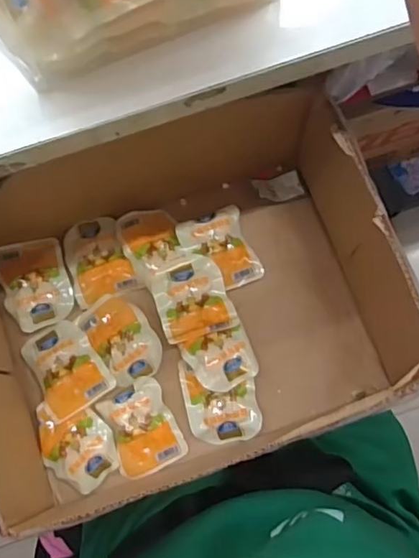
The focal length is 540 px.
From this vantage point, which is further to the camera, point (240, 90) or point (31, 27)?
point (240, 90)

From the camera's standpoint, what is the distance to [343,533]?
25.9 centimetres

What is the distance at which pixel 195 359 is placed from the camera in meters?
0.535

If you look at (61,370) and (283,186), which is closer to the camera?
(61,370)

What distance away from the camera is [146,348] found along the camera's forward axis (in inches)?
21.27

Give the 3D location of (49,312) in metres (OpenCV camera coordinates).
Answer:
(-0.168, 0.036, 0.558)

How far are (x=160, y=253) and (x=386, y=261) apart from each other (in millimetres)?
227

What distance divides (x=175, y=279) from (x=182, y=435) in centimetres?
16.0

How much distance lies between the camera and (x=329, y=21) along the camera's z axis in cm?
34.5

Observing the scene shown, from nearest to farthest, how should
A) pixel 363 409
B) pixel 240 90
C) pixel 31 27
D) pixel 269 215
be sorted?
pixel 31 27
pixel 240 90
pixel 363 409
pixel 269 215

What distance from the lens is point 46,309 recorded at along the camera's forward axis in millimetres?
557

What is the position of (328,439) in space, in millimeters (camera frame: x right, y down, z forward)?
(120, 161, 534)

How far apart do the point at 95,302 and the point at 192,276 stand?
4.25 inches

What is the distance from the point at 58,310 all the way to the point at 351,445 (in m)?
0.333

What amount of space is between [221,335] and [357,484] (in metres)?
0.194

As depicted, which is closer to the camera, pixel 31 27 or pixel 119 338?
pixel 31 27

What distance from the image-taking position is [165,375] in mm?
548

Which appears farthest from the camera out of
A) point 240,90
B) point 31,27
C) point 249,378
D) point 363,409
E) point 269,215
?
point 269,215

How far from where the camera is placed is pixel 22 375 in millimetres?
548

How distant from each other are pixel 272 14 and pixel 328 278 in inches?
11.67

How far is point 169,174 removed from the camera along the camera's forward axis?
57.3 centimetres

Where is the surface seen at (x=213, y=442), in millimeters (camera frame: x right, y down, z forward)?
(4, 165, 532)

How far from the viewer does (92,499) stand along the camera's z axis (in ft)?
1.695
